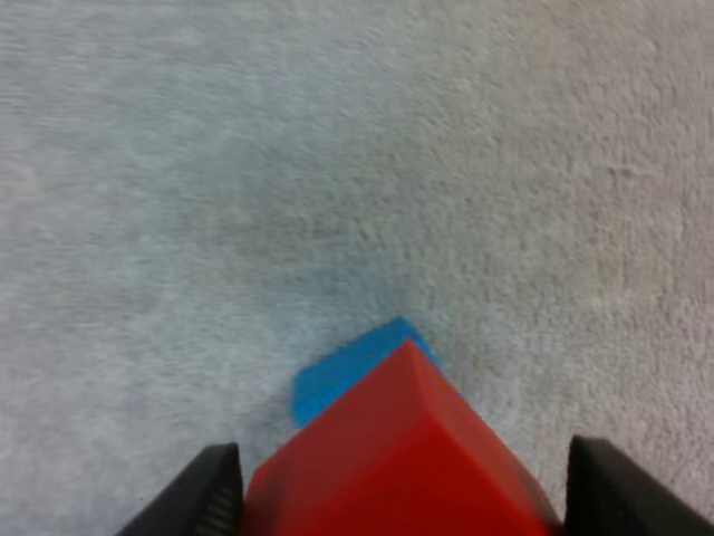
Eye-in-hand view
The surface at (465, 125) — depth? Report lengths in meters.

I'd estimate 0.212 m.

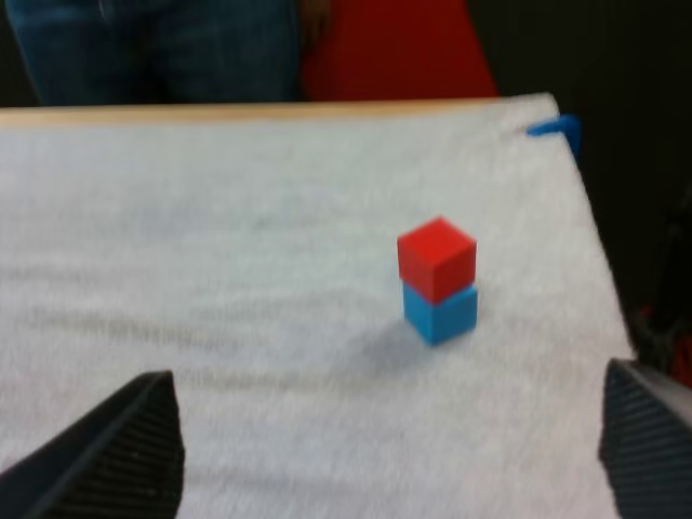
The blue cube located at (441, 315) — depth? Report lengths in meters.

I'd estimate 0.457 m.

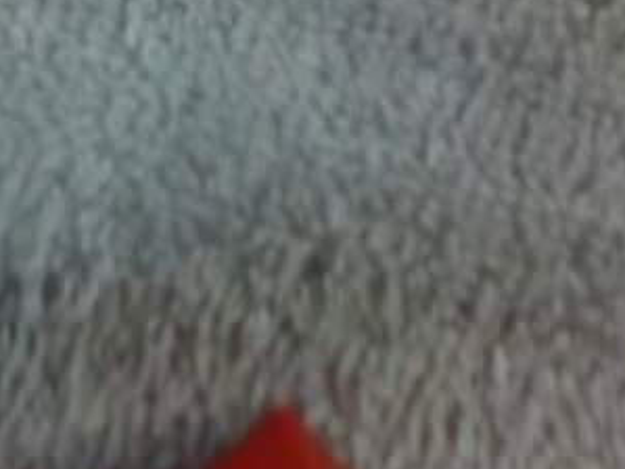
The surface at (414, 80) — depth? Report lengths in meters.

I'd estimate 0.117 m.

